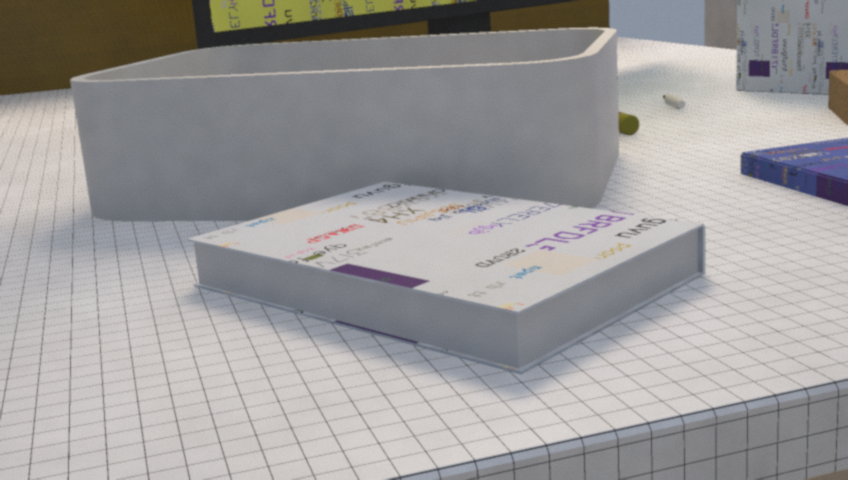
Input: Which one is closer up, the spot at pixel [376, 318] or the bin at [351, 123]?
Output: the spot at pixel [376, 318]
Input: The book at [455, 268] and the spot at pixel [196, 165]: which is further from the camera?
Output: the spot at pixel [196, 165]
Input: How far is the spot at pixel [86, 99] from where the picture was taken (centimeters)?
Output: 54.7 centimeters
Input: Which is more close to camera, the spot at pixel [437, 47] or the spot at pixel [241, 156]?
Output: the spot at pixel [241, 156]
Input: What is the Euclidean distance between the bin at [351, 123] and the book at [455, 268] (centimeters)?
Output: 16.8 centimeters
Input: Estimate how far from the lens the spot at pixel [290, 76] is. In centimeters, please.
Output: 51.2 centimeters
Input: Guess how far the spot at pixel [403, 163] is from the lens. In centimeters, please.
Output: 51.0 centimeters
